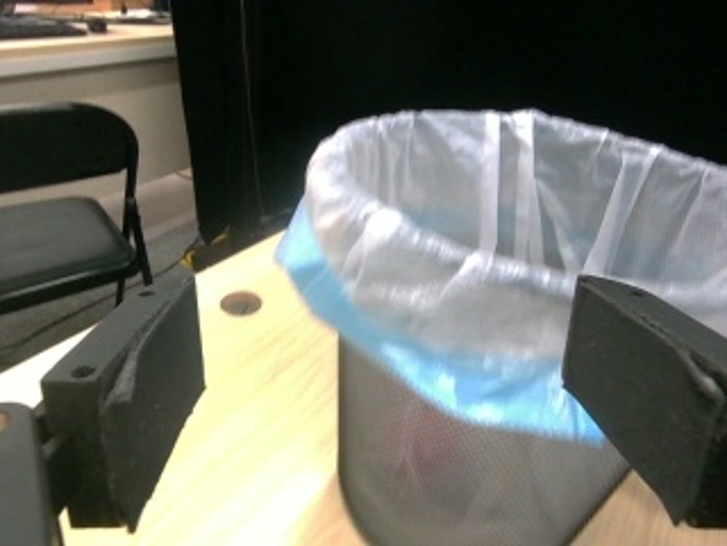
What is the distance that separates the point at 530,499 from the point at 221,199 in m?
1.582

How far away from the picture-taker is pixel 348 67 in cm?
150.3

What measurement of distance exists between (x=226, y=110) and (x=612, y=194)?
4.625ft

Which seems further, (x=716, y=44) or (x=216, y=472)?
(x=716, y=44)

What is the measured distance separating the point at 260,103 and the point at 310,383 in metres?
1.383

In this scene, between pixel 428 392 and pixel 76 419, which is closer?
pixel 76 419

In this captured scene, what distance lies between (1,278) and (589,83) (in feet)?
4.399

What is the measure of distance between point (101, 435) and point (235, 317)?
0.505 meters

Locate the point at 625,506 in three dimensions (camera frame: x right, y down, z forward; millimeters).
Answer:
(213, 190, 412)

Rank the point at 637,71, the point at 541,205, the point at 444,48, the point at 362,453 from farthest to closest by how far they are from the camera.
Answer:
the point at 444,48
the point at 637,71
the point at 541,205
the point at 362,453

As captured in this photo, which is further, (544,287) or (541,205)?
(541,205)

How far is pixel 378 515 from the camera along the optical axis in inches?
13.19

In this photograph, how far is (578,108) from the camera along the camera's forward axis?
47.99 inches

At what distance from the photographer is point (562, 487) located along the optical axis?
0.268 m

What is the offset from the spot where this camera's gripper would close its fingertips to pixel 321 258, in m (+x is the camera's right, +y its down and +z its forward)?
(-0.022, -0.014, 0.106)

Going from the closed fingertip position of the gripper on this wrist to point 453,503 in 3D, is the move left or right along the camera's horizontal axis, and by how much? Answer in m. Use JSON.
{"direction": "right", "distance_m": 0.049}

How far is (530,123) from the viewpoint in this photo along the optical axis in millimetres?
366

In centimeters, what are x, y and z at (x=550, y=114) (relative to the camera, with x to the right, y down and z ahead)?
(46.6, -39.5, 125.8)

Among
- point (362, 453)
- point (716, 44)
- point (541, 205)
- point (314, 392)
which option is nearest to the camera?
point (362, 453)

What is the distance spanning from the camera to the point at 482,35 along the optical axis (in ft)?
4.146

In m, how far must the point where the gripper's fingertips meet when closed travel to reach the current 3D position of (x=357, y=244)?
0.096

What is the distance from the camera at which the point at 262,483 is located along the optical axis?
1.274ft

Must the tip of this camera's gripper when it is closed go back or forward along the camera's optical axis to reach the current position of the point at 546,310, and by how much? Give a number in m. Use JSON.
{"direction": "forward", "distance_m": 0.070}

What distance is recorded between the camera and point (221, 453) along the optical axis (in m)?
0.405

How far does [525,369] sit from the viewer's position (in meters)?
0.192

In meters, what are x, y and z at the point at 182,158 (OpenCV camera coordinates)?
(-0.702, -0.445, 1.870)

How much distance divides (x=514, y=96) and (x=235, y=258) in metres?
0.945
